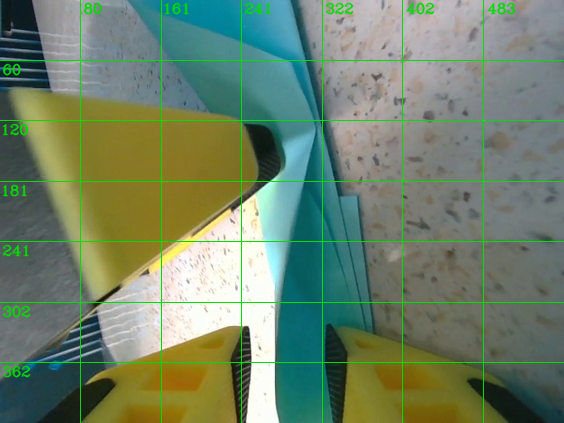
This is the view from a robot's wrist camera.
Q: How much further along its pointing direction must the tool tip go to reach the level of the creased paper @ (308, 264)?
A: 0.7 inches.
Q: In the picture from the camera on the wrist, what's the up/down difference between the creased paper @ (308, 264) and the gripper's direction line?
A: Up by 0.5 inches.
